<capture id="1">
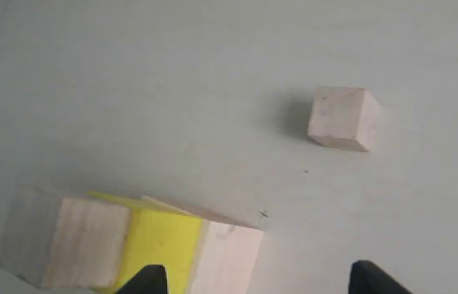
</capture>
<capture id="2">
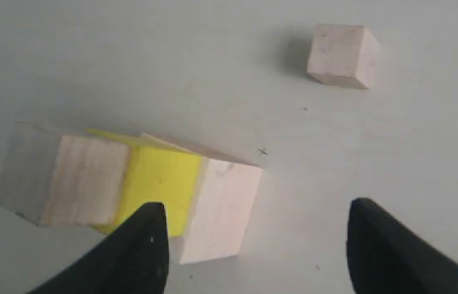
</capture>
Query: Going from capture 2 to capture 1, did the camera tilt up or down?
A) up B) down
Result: A
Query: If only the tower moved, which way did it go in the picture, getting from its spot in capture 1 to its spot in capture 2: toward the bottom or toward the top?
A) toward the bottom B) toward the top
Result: B
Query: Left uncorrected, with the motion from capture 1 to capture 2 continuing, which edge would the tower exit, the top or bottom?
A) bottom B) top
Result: B
